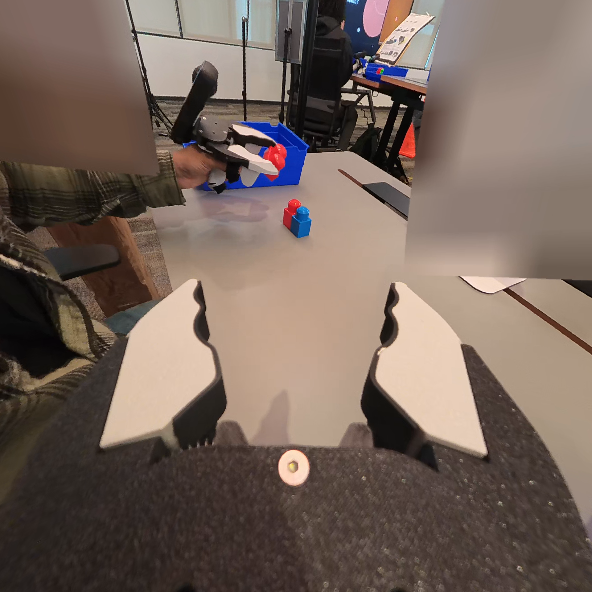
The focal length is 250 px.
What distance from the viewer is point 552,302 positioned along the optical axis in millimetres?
492

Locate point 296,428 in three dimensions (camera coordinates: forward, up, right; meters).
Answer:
(0.281, -0.150, 0.000)

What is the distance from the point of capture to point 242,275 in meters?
0.439

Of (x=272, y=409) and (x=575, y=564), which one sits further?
(x=272, y=409)

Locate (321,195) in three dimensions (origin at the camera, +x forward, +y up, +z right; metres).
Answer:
(0.689, 0.278, 0.071)

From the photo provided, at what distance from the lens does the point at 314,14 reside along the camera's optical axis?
1079mm

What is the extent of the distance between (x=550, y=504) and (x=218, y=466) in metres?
0.065

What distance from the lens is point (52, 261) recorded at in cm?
48.0

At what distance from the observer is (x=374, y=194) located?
74.4 centimetres

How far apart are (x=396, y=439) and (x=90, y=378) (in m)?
0.087

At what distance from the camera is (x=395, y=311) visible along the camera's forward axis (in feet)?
0.325

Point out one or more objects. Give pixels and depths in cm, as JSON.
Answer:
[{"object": "grey table", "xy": [288, 320], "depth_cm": 38.3}, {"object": "small red one-stud block", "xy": [290, 213], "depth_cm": 53.2}]

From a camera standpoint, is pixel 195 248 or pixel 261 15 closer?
pixel 195 248

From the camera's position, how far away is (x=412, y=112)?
2.244 metres

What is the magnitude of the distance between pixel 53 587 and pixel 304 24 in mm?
2383

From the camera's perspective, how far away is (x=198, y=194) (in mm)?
613

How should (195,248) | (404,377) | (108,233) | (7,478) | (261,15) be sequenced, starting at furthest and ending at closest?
(261,15), (108,233), (195,248), (7,478), (404,377)

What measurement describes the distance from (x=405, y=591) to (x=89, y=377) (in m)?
0.085
